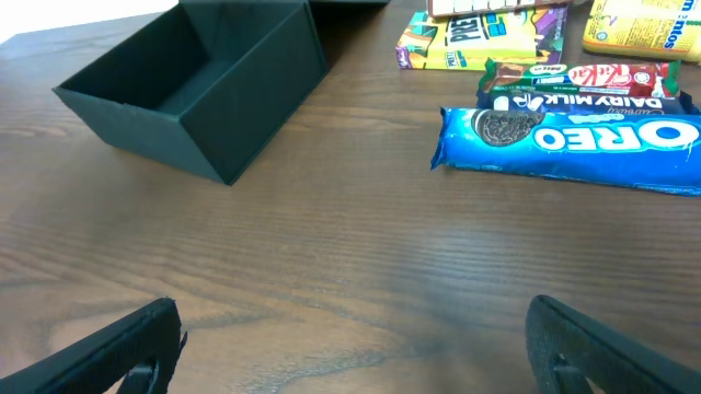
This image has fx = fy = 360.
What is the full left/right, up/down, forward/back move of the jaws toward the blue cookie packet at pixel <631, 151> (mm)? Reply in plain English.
The blue cookie packet at pixel <631, 151> is 171 mm to the right, 7 mm up and 134 mm forward.
